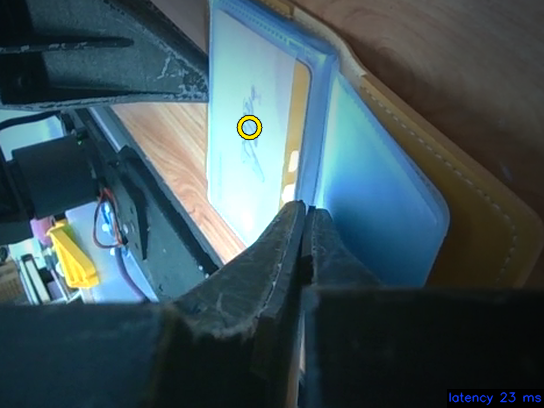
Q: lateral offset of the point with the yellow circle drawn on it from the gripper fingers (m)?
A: left 0.021 metres
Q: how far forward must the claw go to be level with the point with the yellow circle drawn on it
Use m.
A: around 0.036 metres
